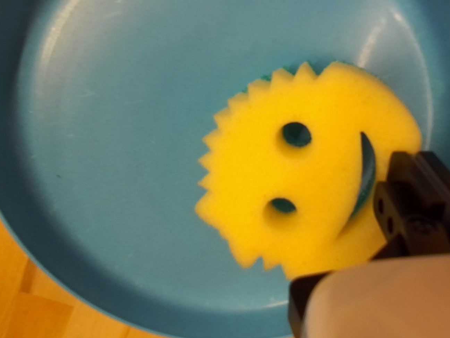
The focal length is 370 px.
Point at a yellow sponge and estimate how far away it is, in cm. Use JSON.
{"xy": [287, 172], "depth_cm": 16.3}
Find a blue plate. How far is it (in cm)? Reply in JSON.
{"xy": [89, 130], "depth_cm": 19.4}
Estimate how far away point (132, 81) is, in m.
0.185
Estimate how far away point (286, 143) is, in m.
0.169
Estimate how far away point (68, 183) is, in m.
0.205
